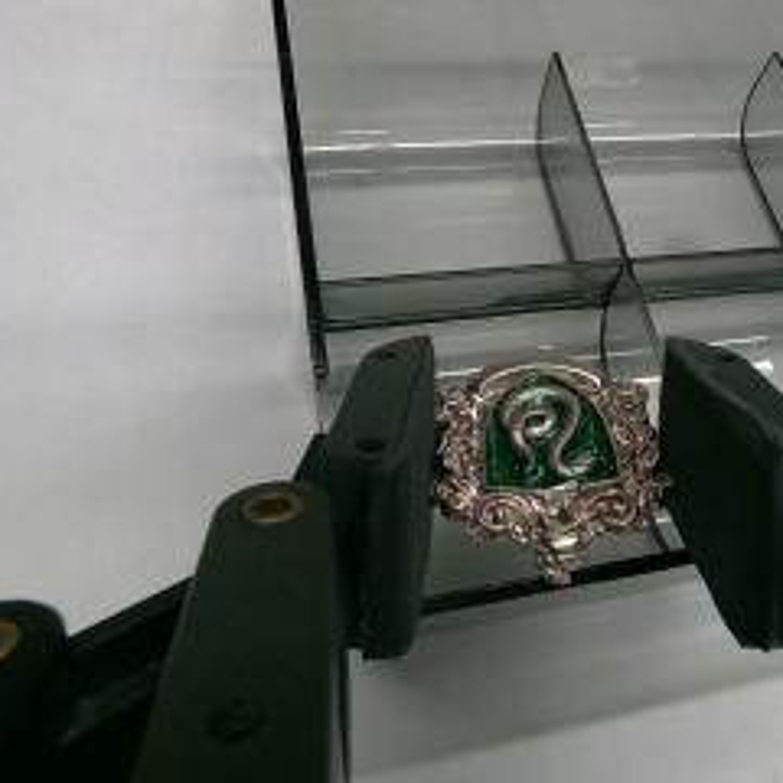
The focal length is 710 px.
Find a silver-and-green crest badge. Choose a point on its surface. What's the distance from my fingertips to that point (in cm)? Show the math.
Where the fingertips would meet: pixel (563, 432), depth ~ 11.2 cm
Silver-and-green crest badge: pixel (549, 481), depth ~ 9.9 cm
Ahead = object depth - fingertip depth = 9.9 - 11.2 = -1.3 cm
Right of the fingertips ~ -0.3 cm
Down from the fingertips ~ 0.6 cm
Straight-line distance = sqrt(ahead**2 + right**2 + down**2) = sqrt((-1.3)**2 + (-0.3)**2 + 0.6**2) = 1.5 cm
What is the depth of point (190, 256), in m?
0.15
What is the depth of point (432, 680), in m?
0.12
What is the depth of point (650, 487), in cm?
10.1
